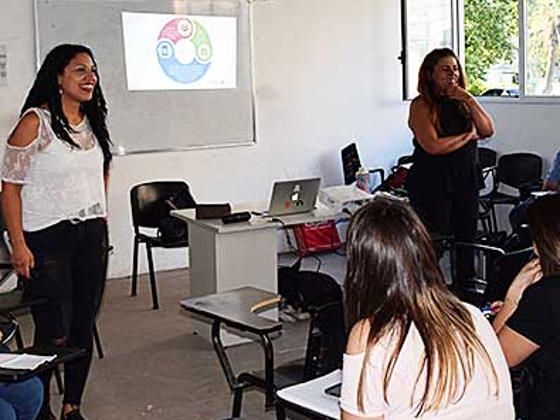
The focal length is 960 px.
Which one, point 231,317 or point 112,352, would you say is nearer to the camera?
point 231,317

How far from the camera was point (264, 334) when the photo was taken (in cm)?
330

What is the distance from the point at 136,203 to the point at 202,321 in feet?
4.39

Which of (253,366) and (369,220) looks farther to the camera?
(253,366)

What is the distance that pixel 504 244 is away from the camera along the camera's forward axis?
225 inches

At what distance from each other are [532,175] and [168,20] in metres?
3.17

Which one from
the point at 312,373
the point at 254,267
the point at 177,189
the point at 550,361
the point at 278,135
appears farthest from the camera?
the point at 278,135

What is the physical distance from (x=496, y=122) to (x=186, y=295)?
3325 millimetres

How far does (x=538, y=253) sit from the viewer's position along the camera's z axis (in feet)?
8.75

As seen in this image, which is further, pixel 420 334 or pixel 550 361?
pixel 550 361

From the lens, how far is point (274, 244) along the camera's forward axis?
17.8ft

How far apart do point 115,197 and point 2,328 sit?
4.06 meters

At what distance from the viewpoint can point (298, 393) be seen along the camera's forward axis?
2.55 m

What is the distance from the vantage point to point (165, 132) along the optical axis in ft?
24.8

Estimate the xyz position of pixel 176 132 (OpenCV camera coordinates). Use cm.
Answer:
(-82, -62, 762)

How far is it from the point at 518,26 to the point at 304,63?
182cm

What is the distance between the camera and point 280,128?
8178 millimetres

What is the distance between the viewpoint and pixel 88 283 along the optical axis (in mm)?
3950

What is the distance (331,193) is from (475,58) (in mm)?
3662

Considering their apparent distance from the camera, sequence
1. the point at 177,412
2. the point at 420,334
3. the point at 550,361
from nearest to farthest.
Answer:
the point at 420,334
the point at 550,361
the point at 177,412

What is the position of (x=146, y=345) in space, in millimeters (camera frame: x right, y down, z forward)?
(-769, 781, 5527)

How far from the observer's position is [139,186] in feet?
22.1

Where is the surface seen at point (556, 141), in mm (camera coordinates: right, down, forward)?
(2224, -554, 7822)
